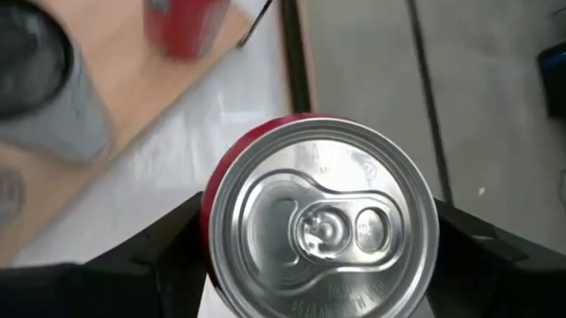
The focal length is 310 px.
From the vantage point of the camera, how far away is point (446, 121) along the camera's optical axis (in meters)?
1.676

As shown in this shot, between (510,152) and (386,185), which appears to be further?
(510,152)

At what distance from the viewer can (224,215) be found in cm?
7.6

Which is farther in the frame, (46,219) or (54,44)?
(46,219)

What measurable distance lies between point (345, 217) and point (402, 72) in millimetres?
1693

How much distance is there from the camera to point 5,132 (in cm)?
12.1

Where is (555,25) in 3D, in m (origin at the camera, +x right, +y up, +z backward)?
(1.979, 0.972, -2.247)

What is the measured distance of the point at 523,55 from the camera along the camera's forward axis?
2.050m

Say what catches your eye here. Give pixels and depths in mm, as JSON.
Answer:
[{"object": "red can", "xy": [319, 224], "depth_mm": 78}]

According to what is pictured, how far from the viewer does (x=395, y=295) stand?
76 millimetres

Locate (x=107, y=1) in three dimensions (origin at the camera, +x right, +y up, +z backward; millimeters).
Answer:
(-157, 142, -271)

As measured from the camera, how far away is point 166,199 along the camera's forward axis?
1.031 feet

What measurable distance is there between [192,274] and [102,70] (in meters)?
0.259

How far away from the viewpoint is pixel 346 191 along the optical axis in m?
0.079

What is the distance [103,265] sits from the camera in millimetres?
56

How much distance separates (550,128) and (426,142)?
1.136 m

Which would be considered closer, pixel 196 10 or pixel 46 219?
pixel 196 10

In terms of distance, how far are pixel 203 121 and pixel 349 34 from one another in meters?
1.343
